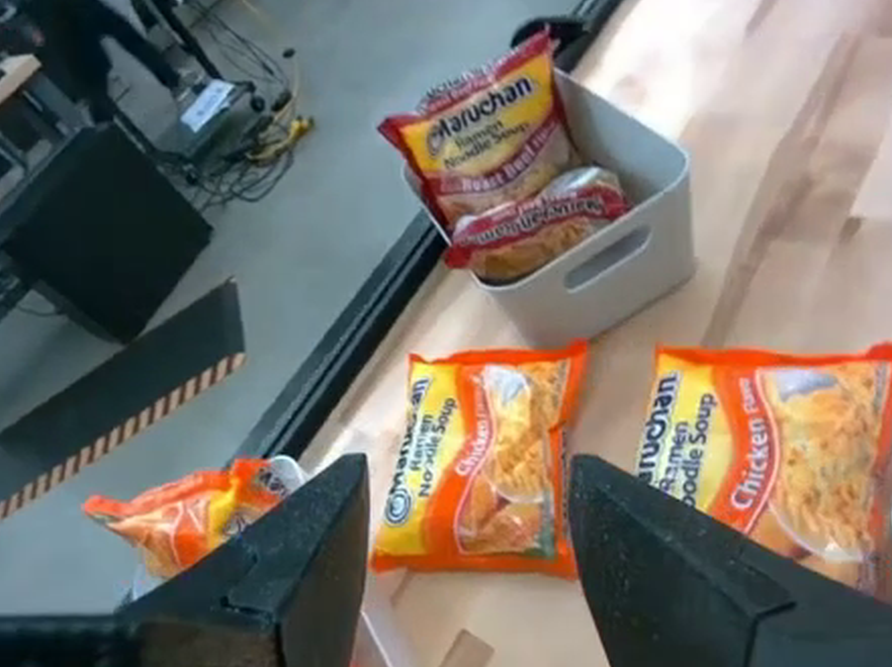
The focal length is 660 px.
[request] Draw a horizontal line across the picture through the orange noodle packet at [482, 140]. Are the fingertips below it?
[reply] Yep.
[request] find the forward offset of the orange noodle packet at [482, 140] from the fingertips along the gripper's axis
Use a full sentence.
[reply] Only counting the approach direction, the orange noodle packet at [482, 140] is forward of the fingertip plane by 0.406 meters.
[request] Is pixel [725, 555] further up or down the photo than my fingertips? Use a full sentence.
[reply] In the photo, pixel [725, 555] appears further down.
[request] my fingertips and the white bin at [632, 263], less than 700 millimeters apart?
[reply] yep
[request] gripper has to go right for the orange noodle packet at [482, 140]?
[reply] yep
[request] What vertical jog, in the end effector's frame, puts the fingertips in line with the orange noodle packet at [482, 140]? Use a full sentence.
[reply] The TCP, moving up or down in the end effector's frame to center on the orange noodle packet at [482, 140], needs to go 0.049 meters up.
